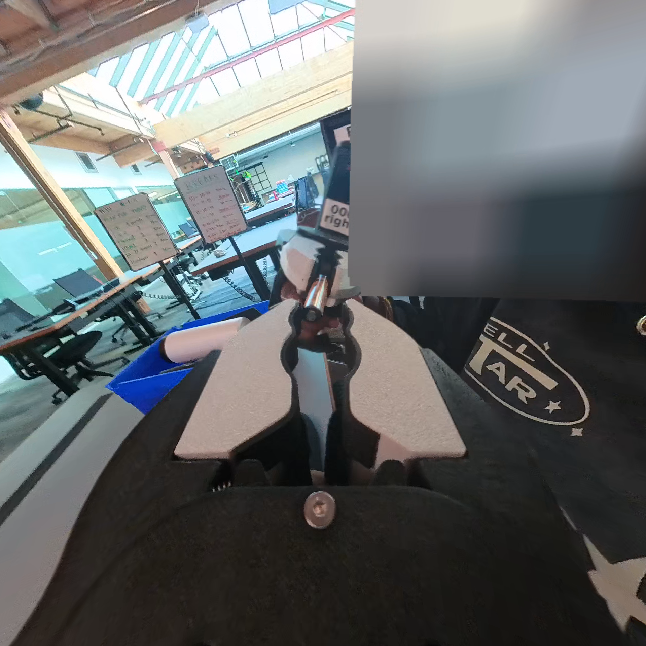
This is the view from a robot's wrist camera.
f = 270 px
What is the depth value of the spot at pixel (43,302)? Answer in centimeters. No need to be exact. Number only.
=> 434
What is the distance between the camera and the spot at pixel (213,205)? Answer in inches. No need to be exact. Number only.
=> 55
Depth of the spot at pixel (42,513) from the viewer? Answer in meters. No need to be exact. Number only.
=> 0.43
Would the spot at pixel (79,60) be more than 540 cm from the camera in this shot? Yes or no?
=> No.
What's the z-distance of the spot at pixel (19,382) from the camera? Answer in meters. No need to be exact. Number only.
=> 3.64
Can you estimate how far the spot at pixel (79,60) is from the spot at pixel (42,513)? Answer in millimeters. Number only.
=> 4744
